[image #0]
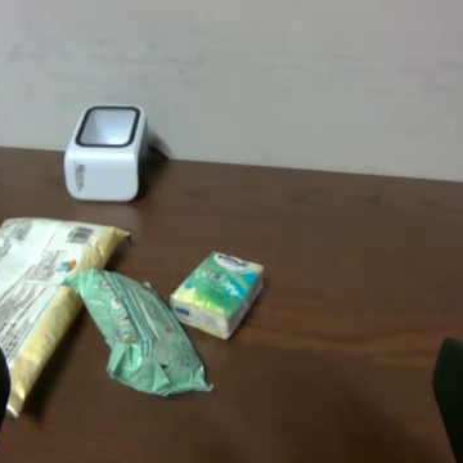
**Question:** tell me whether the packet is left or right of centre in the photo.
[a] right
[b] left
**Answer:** b

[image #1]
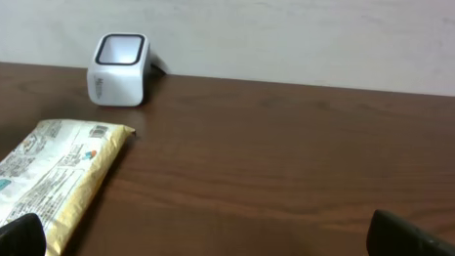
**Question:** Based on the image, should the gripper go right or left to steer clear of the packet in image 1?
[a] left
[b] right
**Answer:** b

